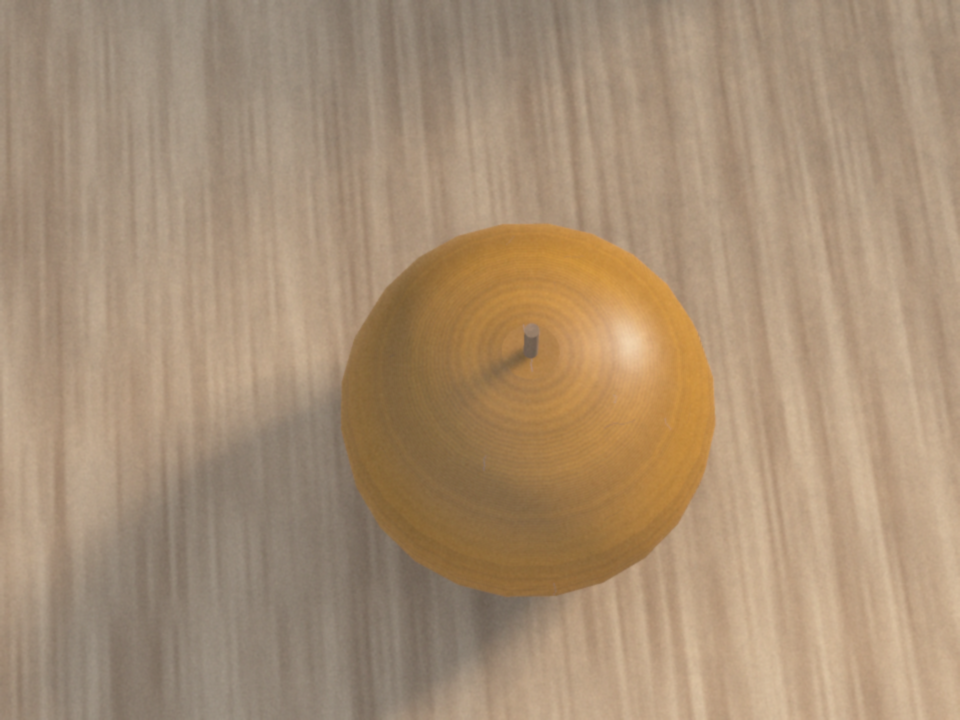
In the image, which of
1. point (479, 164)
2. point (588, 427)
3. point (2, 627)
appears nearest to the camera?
point (588, 427)

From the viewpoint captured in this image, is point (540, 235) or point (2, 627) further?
point (2, 627)

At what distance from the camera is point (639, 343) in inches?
13.49

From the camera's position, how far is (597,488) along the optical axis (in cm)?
33.8

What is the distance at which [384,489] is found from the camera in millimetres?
349

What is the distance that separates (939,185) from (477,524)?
14.0 cm

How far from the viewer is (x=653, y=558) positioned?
0.391 meters

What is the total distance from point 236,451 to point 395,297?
0.063m

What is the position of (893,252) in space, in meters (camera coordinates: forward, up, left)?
(0.412, 0.022, -0.086)

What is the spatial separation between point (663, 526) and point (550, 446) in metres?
0.032

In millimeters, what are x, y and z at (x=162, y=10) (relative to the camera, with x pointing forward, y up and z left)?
(432, 76, 69)

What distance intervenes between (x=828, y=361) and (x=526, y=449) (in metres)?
0.095

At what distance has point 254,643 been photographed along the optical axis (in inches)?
15.16

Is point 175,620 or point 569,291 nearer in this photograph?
point 569,291

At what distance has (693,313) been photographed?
408mm

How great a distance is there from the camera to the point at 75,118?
1.390ft

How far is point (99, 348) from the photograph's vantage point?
0.406 m

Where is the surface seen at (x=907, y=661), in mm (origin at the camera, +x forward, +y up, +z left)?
(383, -58, -83)

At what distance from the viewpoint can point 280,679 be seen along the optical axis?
38.3 centimetres

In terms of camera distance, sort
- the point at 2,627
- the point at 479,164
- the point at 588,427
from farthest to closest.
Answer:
1. the point at 479,164
2. the point at 2,627
3. the point at 588,427

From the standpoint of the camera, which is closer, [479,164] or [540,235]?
[540,235]

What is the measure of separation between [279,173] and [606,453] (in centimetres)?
11.8

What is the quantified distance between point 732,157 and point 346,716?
0.466 ft
